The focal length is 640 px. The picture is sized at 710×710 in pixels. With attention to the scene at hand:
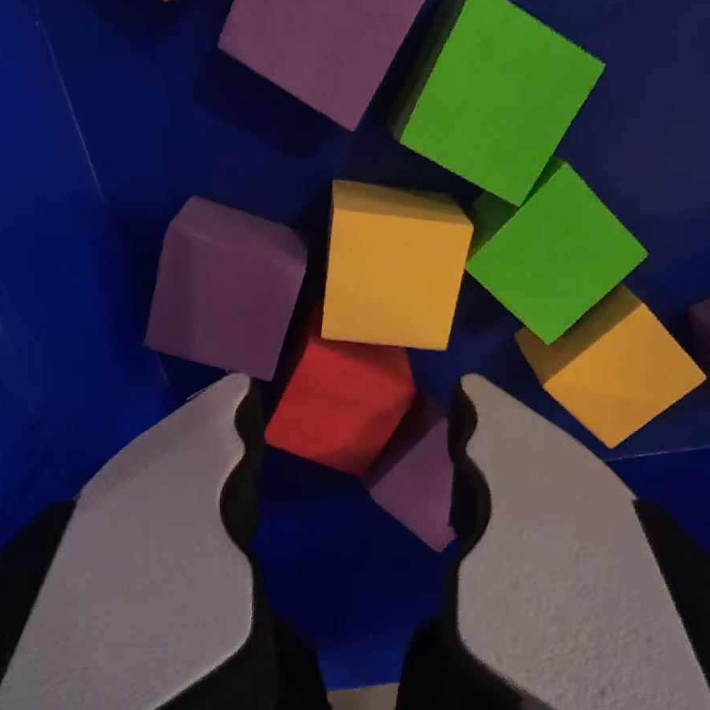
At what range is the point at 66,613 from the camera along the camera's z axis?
73 millimetres

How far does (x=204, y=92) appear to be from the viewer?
0.13 metres

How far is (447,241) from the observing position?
0.12m

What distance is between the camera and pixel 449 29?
0.351ft

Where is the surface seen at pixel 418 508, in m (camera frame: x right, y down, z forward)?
(0.015, 0.036, 0.144)

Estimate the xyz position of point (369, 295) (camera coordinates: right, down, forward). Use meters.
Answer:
(0.003, -0.010, 0.123)

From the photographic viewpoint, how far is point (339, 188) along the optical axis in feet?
0.43

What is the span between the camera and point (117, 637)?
69mm

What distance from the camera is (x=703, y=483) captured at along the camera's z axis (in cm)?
16.2

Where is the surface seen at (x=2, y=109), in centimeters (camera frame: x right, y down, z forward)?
(-5.7, -3.8, 11.0)

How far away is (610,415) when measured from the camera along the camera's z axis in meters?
0.14

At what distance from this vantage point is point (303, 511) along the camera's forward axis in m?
0.17
